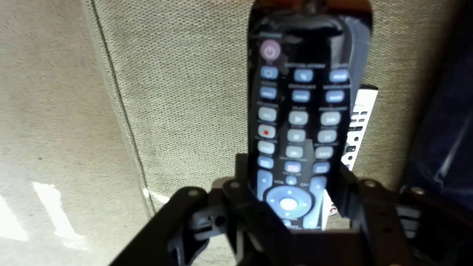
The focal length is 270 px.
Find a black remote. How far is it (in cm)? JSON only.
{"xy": [309, 35], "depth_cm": 10.6}
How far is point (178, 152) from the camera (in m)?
0.325
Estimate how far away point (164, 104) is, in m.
0.295
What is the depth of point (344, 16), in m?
0.102
